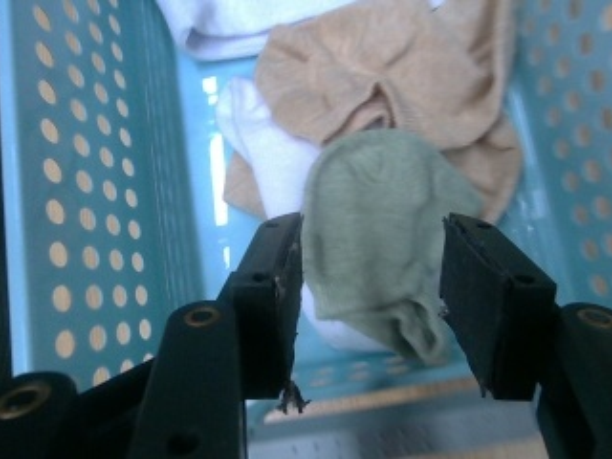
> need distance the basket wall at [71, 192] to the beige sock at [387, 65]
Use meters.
0.14
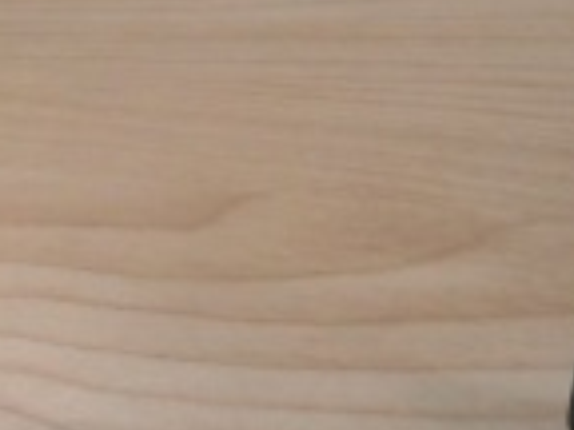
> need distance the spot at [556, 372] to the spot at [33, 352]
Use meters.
0.09
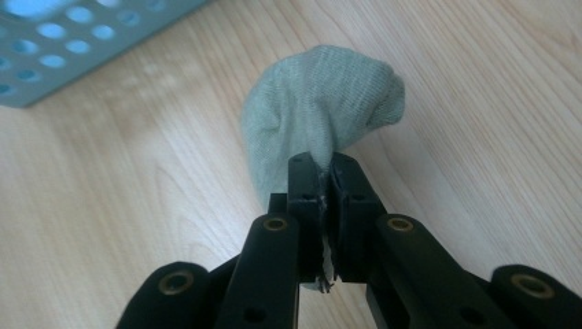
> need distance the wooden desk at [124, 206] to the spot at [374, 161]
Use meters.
0.14
